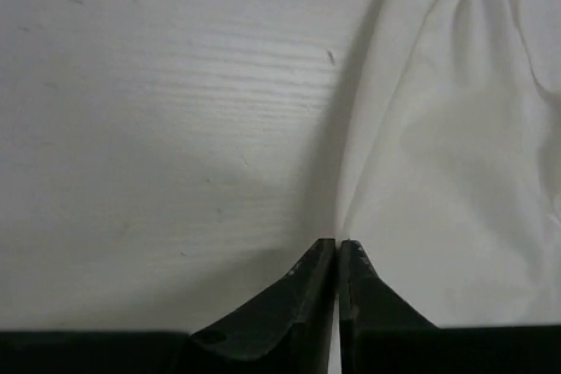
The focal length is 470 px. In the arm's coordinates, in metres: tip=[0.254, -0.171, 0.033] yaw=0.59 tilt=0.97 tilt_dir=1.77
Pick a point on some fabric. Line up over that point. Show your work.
Fabric: at (480, 169)
Spot straight below the gripper: (306, 244)
Gap right in the image ≈ 0.075 m
Gap up in the image ≈ 0.028 m
Image right, in the arm's axes = (cos(yaw), sin(yaw)) = (cos(0.59), sin(0.59)) = (0.831, 0.556)
Image up, in the arm's axes = (-sin(yaw), cos(yaw)) = (-0.556, 0.831)
Move = gap right · image right + gap up · image up = 0.075 · (0.831, 0.556) + 0.028 · (-0.556, 0.831) = (0.047, 0.065) m
New position = tip + move = (0.254, -0.171) + (0.047, 0.065) = (0.301, -0.106) m
Distance to move = √(0.047² + 0.065²) = 0.080 m
Lined up before the move (within 0.02 m)? 0.080 ≥ 0.02, so no
